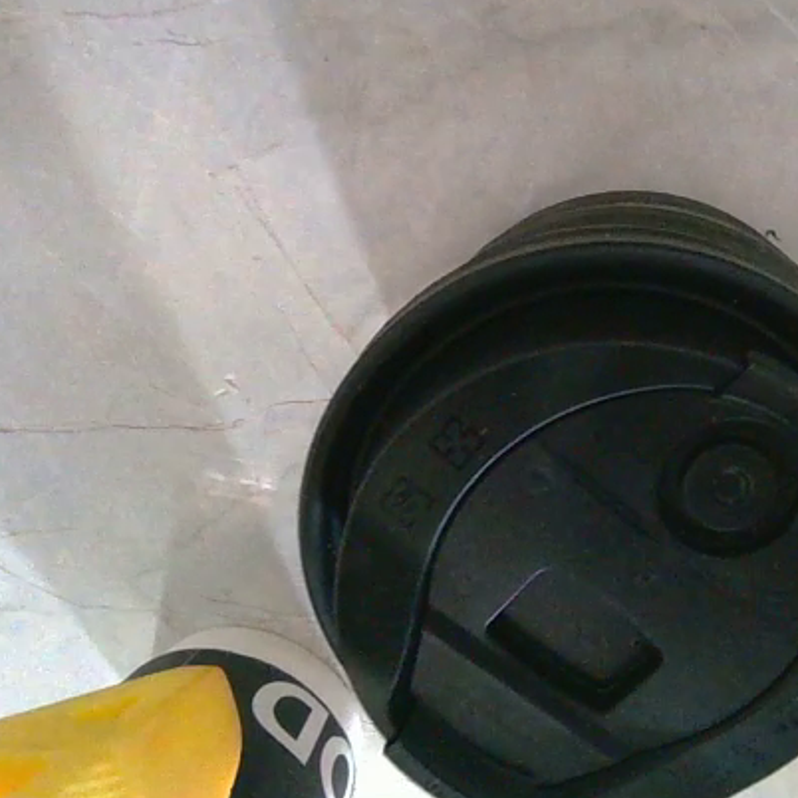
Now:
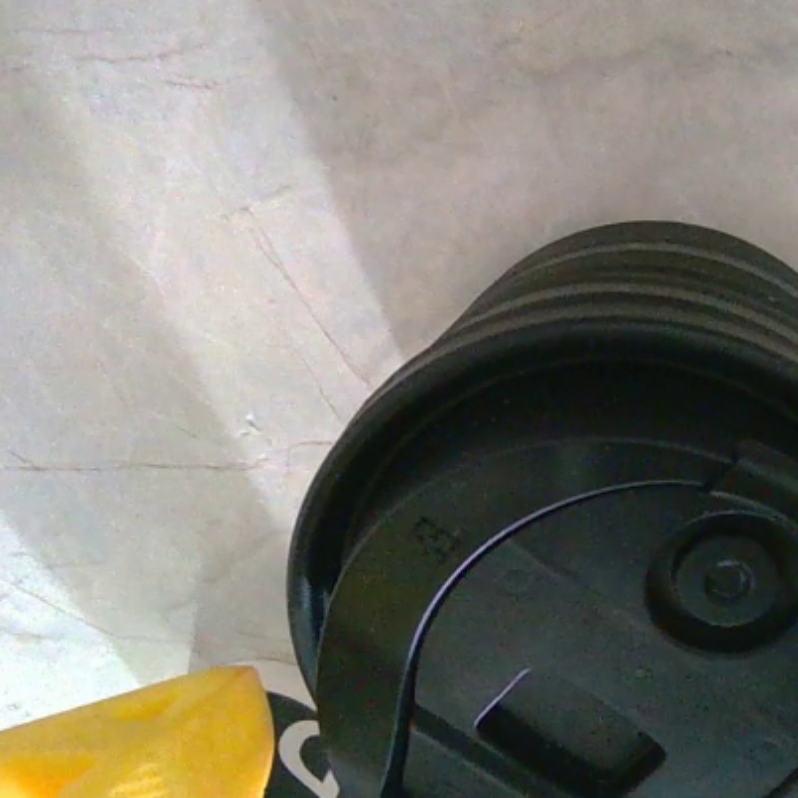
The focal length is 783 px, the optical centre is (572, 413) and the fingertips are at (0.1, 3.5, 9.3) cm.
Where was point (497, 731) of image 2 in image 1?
[500, 634]
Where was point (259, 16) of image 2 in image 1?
out of view
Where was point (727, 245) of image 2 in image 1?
[702, 207]
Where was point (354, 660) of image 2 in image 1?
[376, 556]
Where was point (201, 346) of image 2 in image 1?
[182, 304]
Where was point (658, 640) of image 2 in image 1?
[664, 542]
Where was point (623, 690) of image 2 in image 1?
[629, 592]
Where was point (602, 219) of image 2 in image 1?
[582, 184]
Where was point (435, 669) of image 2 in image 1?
[451, 570]
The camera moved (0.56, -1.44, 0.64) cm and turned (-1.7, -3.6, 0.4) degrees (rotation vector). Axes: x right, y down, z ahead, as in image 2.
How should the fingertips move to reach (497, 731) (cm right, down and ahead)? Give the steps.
In image 1: (500, 634)
Lens distortion: small
Without the rotation = (500, 634) rotated by (1.7, 3.6, -0.4) degrees = (551, 609)
Shift in y = 609 - 731 = -122 px
Pixels from centre = 609 - 413 = 196 px
Depth = (focal length × move down - pixels from centre × move ahead) / shift = (783 × (-1.44) - 196 × 0.64) / (-122) = (-1127.52 - 125.44) / (-122) = -1252.96 / (-122) = 10.3 cm
Right of the camera = (x - centre x) × depth / focal length = (497 - 572) × 10.3 / 783 = -1.0 cm
Down from the camera = (y - centre y) × depth / focal length = (731 - 413) × 10.3 / 783 = 4.2 cm
From the fingertips = (right, down, depth) - fingertips = (-1.0, 4.2, 10.3) - (0.1, 3.5, 9.3) = (-1.1, 0.7, 1.0) cm
Between the fingers? maybe
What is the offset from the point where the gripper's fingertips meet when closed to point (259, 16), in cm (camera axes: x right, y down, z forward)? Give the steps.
In image 1: out of view, so can't triangulate
Depth by eye ≈ 14.4 cm
Right of the camera = (x - centre x) × depth / focal length = (259 - 572) × 14.4 / 783 = -5.8 cm
Down from the camera = (y - centre y) × depth / focal length = (16 - 413) × 14.4 / 783 = -7.3 cm
From the fingertips = (right, down, depth) - fingertips = (-5.8, -7.3, 14.4) - (0.1, 3.5, 9.3) = (-5.9, -10.8, 5.1) cm
Between the fingers? no
